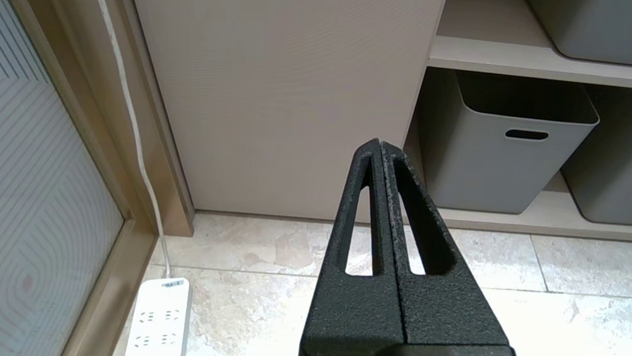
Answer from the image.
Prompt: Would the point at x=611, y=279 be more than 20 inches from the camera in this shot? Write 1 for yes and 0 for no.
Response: 1

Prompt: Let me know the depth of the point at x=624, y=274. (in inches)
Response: 33.6

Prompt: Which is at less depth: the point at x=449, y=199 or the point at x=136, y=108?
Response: point at x=136, y=108

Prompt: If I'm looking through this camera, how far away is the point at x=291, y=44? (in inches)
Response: 22.4

